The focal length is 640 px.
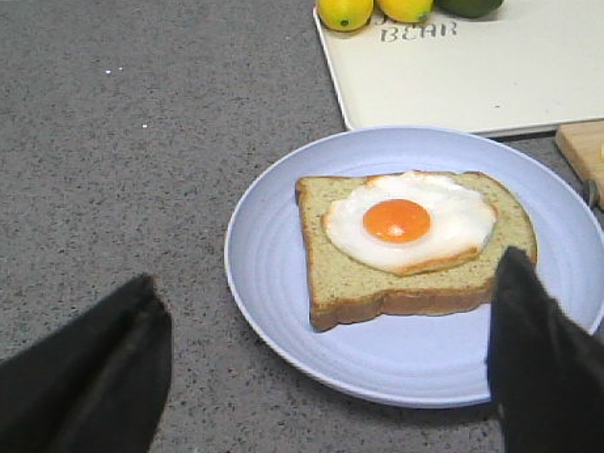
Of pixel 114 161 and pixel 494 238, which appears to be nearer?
pixel 494 238

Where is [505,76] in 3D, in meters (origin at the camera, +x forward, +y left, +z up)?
(0.563, -0.183, 0.135)

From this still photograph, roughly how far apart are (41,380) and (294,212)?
35.6 centimetres

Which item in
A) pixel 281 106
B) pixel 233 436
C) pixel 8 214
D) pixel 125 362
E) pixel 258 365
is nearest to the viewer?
pixel 125 362

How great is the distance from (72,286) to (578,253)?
0.310 m

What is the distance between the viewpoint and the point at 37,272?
422 millimetres

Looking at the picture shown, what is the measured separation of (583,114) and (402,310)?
264 mm

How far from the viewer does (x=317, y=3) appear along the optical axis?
63.1 centimetres

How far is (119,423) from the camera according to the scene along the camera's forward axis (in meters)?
0.094

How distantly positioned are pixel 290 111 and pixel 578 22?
324 millimetres

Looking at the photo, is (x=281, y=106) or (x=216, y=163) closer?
(x=216, y=163)

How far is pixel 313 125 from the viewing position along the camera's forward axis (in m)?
0.527

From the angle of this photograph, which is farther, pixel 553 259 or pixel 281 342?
pixel 553 259

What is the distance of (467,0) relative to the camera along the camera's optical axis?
621 mm

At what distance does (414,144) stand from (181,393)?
233 millimetres

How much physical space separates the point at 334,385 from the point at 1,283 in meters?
0.230

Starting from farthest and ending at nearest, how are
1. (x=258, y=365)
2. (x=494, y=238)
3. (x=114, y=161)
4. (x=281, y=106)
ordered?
(x=281, y=106) → (x=114, y=161) → (x=494, y=238) → (x=258, y=365)

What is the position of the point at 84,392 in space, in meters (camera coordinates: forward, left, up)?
(0.085, 0.027, -0.021)

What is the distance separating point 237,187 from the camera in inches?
18.63

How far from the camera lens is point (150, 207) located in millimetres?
463

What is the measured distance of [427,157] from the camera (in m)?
0.456

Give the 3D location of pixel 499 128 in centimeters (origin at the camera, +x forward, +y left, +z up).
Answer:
(48.5, -15.3, 7.5)

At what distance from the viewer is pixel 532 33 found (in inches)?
24.38
